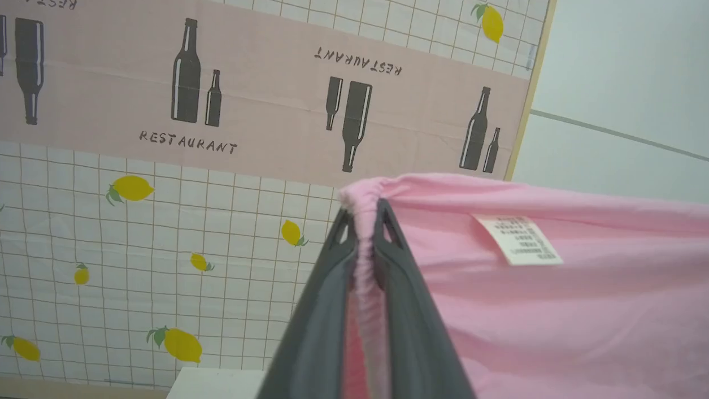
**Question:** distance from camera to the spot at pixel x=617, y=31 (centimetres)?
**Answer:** 80.0

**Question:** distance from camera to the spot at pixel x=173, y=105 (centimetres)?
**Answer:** 50.2

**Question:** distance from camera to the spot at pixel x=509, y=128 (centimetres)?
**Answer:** 62.8

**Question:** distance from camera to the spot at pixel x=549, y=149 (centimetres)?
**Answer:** 85.3

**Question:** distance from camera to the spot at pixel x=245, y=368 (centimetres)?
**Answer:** 66.9

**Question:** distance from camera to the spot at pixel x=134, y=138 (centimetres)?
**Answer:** 50.5

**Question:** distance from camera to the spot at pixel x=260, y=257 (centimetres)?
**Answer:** 60.5

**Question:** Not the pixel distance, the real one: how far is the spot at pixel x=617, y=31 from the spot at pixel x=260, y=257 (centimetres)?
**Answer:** 121.8

